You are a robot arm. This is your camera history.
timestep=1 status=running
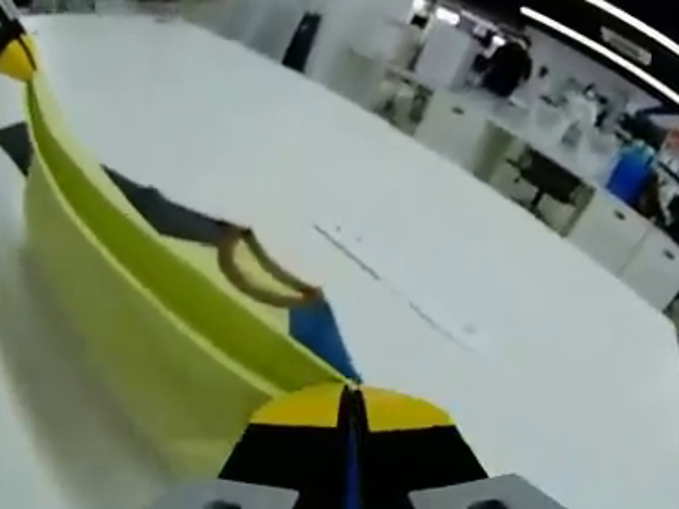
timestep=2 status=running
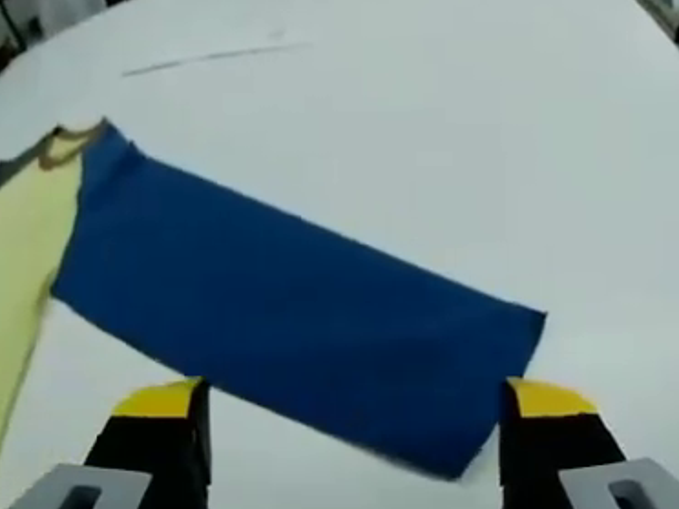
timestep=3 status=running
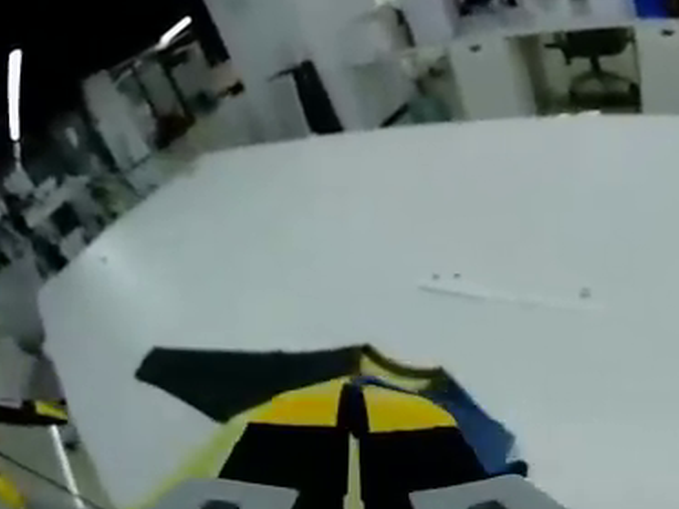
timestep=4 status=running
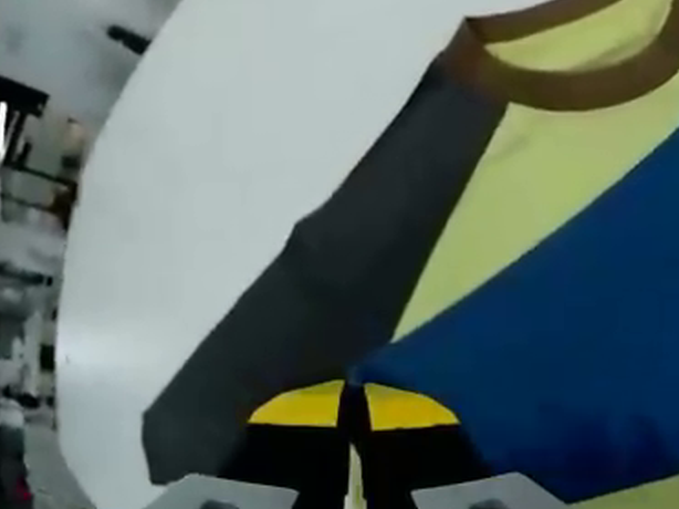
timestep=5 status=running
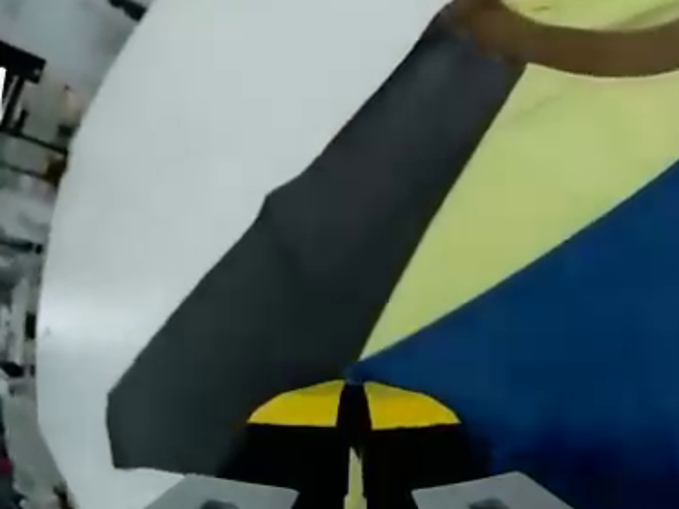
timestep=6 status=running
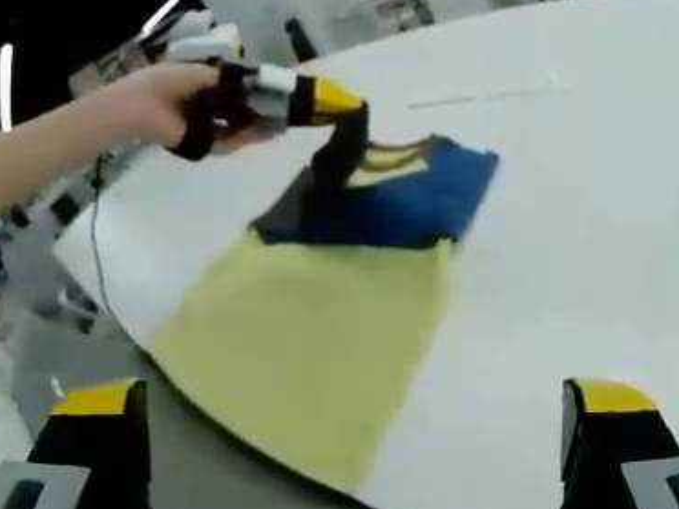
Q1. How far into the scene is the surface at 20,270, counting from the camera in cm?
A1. 160.7 cm

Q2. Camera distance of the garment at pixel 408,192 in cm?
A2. 45.6 cm

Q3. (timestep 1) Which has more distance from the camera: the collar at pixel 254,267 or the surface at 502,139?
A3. The surface at 502,139

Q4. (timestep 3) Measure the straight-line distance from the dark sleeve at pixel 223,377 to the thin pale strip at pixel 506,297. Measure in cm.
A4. 45.2 cm

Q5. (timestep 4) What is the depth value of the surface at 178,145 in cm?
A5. 44.9 cm

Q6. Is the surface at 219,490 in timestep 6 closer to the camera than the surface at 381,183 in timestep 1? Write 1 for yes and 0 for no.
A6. 1

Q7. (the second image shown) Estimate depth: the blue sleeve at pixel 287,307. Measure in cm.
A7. 19.4 cm

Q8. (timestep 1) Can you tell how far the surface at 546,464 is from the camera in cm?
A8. 33.7 cm

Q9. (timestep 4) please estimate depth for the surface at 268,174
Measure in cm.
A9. 27.5 cm

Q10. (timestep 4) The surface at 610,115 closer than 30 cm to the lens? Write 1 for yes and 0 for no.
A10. 1

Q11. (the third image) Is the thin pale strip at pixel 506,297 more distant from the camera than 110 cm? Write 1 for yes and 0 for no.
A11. 0

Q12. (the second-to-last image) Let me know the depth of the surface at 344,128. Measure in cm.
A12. 17.4 cm

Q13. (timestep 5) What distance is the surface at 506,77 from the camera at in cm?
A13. 12.0 cm

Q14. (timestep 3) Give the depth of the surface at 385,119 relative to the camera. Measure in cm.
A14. 309.7 cm

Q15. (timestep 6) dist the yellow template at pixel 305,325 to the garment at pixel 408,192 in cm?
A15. 20.0 cm

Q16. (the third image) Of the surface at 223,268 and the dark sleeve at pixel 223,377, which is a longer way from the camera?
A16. The surface at 223,268

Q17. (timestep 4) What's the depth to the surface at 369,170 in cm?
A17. 20.2 cm

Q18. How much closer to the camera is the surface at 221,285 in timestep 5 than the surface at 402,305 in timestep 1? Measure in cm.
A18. 26.0 cm

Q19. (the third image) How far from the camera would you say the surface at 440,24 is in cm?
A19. 204.8 cm

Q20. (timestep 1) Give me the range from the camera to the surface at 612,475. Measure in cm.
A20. 33.4 cm

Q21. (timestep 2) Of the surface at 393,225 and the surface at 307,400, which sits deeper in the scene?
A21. The surface at 393,225

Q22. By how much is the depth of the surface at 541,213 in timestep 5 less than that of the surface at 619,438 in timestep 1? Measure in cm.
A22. 27.8 cm

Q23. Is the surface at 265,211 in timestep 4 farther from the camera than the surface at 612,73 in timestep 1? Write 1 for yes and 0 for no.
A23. 0

